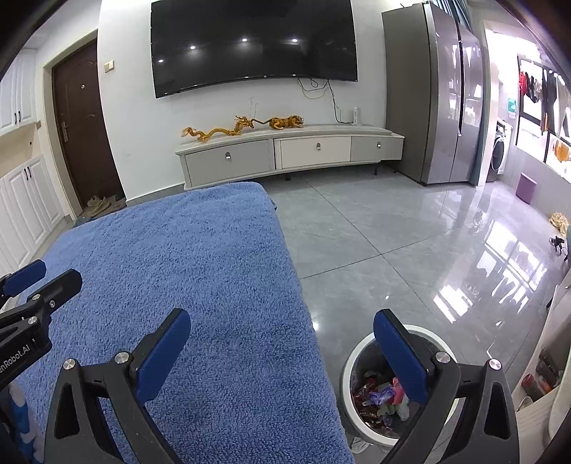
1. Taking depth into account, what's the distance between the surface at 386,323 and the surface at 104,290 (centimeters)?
32.1 centimeters
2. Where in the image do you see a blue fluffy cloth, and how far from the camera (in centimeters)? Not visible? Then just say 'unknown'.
186,257, 26.7 centimeters
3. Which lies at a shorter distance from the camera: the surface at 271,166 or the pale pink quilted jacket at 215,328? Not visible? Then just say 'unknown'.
unknown
